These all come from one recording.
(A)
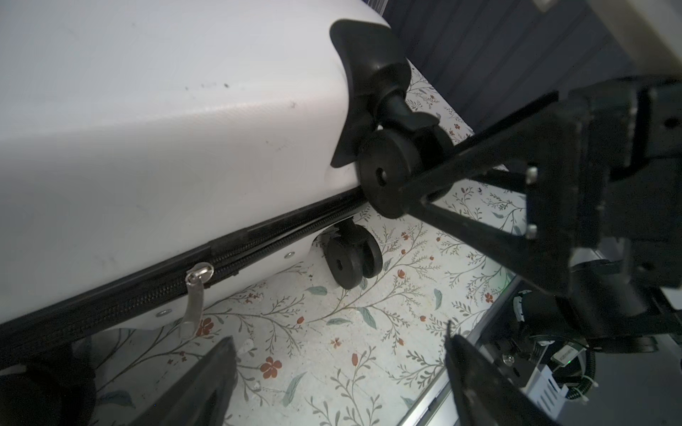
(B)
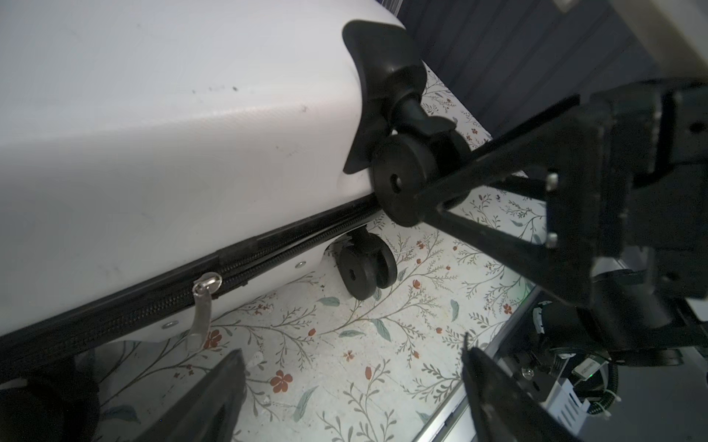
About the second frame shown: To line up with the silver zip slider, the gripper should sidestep left.
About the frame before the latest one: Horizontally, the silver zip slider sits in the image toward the left.
